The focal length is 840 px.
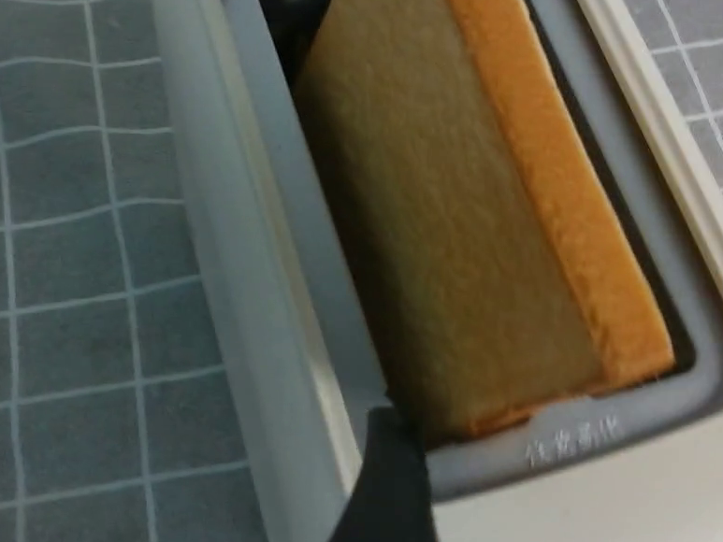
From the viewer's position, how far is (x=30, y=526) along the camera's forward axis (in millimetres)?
320

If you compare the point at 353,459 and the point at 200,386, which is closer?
the point at 353,459

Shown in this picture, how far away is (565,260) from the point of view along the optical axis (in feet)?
0.536

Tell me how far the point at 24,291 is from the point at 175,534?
0.398 feet

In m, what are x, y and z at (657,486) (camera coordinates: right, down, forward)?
(0.065, 0.048, 0.194)

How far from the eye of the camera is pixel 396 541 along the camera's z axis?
8.3cm

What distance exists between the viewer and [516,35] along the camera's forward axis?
0.180 m

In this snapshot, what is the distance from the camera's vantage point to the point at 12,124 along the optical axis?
383 mm

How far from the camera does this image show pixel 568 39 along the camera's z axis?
24.4cm

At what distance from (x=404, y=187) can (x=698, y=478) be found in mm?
94

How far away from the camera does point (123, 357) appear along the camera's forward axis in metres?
0.348

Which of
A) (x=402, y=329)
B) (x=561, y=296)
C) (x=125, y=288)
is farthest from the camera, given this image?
(x=125, y=288)

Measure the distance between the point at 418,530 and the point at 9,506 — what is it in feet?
0.931

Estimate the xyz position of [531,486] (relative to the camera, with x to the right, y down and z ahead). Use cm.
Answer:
(3.7, 4.7, 18.9)

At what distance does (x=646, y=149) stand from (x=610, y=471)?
0.288ft

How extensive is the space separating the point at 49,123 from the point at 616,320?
30.6cm

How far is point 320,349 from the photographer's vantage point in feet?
0.650

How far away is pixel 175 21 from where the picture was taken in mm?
248

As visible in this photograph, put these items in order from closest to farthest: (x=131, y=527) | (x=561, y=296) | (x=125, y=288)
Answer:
(x=561, y=296), (x=131, y=527), (x=125, y=288)

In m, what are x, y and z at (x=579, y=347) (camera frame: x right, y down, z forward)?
(0.041, 0.014, 0.163)

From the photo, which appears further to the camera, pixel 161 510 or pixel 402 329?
pixel 161 510

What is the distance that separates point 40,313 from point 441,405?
213 mm
